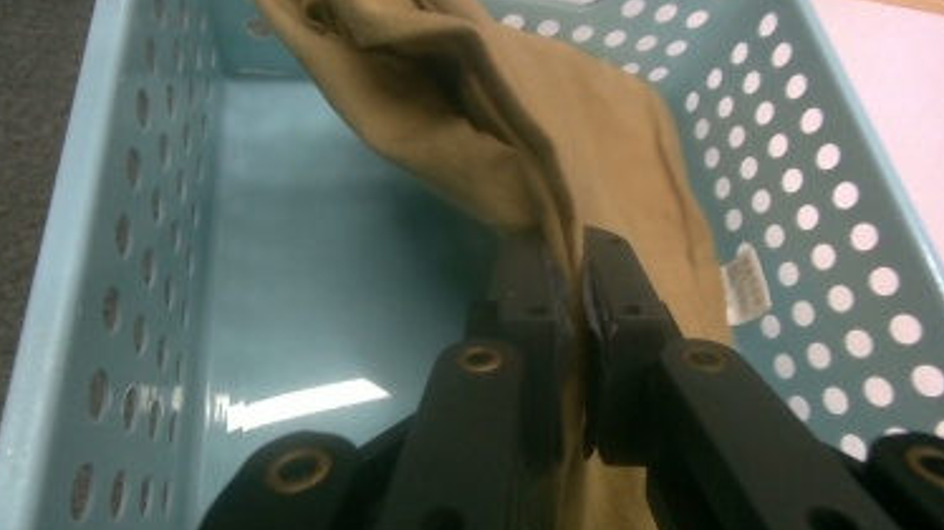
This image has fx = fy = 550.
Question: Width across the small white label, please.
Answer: 1.6 cm

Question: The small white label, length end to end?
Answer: 2.9 cm

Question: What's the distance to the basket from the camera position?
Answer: 10.1 cm

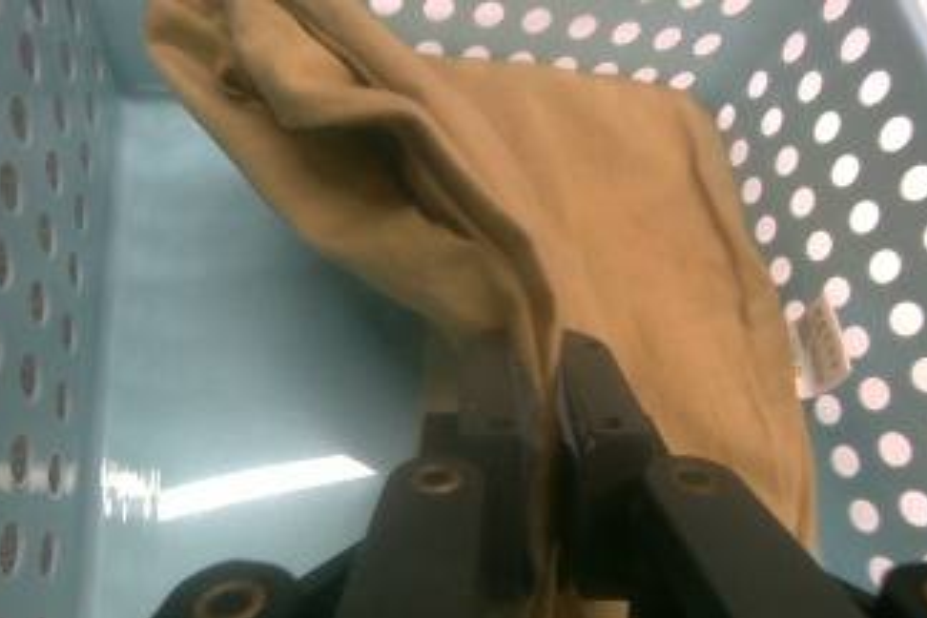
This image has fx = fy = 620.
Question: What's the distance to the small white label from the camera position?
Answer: 18.0 cm

